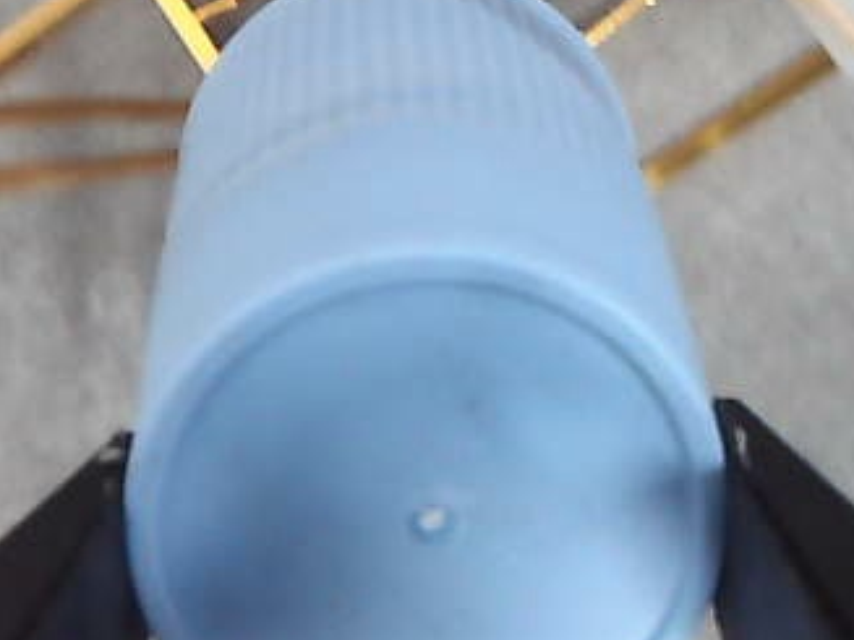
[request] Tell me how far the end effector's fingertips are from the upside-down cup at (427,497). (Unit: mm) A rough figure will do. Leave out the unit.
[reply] 15
